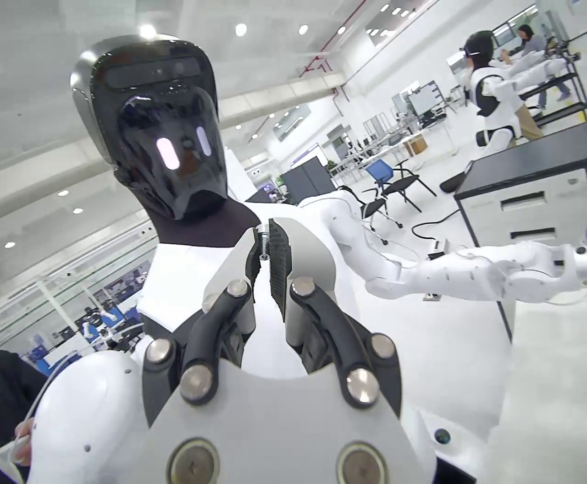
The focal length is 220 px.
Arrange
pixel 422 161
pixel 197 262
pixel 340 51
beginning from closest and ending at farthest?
pixel 197 262 → pixel 422 161 → pixel 340 51

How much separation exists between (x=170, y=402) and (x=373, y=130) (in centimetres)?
628.3

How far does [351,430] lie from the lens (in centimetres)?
4.9

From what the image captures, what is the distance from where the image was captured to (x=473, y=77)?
1.265 meters

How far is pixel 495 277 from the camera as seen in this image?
0.376 meters

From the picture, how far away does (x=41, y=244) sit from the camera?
444.8 centimetres

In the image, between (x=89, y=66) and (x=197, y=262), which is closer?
(x=89, y=66)

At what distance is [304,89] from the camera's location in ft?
19.137

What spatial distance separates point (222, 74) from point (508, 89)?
195.69 inches

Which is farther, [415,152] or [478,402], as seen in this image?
[415,152]

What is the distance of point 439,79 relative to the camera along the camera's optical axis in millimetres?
4277

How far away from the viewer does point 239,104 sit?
203.24 inches

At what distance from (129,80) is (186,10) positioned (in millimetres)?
4322

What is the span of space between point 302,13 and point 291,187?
11.835 ft

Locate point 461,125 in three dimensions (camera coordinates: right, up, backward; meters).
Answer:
(3.250, 1.978, -3.682)

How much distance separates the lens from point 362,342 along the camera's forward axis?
72 millimetres

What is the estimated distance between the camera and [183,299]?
0.892 ft

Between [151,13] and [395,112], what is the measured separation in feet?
16.478

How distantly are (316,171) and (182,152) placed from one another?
357.1 cm

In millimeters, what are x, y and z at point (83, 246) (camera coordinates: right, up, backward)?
(-4456, -246, -4896)

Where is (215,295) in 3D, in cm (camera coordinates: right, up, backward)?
(-2.6, -2.3, -8.6)

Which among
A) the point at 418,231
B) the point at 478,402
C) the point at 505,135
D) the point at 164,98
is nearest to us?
the point at 164,98

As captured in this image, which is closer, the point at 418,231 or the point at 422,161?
the point at 418,231
